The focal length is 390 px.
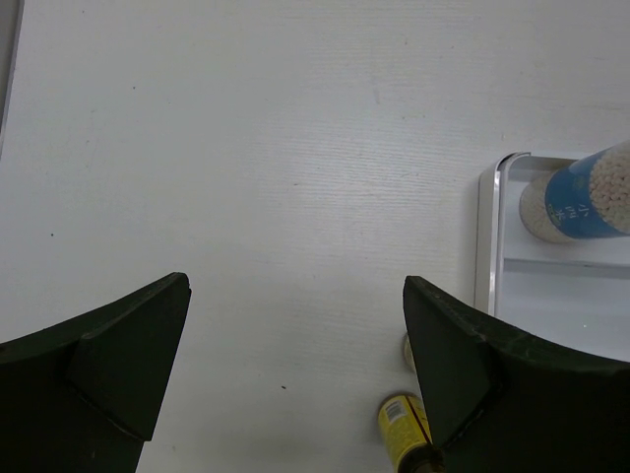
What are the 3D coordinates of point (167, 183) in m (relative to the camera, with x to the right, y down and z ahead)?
(-0.135, -0.054, 0.371)

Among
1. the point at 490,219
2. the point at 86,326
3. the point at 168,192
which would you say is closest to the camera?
the point at 86,326

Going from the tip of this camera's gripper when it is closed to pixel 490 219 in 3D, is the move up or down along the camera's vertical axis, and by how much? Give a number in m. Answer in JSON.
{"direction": "up", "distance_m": 0.033}

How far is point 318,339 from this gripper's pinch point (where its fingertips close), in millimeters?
209

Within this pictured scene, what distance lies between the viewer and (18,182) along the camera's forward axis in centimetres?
38.6

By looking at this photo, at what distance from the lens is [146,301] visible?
0.372ft

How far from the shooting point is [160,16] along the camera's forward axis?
389 millimetres

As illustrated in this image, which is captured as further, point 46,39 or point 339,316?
point 46,39

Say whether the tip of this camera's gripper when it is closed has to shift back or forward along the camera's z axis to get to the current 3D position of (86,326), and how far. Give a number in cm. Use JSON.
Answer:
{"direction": "back", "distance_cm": 5.8}

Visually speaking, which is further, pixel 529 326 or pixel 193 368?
pixel 193 368

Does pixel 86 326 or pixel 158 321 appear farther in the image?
pixel 158 321

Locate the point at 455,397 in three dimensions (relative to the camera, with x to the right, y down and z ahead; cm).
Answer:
(3.7, 3.9, 9.6)

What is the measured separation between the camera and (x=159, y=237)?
0.367m

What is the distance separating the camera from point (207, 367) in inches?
13.87

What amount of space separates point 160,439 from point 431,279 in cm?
28.6

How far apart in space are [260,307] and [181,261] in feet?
0.285

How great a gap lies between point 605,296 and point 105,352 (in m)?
0.377

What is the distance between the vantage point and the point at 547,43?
0.352 m

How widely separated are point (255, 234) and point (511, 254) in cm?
22.5

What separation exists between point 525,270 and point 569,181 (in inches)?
3.67

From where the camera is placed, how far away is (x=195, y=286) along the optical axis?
1.180ft

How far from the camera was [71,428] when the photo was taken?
0.258 ft

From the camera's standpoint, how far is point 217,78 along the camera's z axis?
37.7cm

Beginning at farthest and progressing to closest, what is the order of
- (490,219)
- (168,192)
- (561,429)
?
(168,192), (490,219), (561,429)

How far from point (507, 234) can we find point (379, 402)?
18.3 centimetres

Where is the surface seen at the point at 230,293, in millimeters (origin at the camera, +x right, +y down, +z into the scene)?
(-71, 49, 356)

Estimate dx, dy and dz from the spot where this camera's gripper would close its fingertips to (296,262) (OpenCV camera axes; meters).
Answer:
(-0.004, 0.004, 0.204)
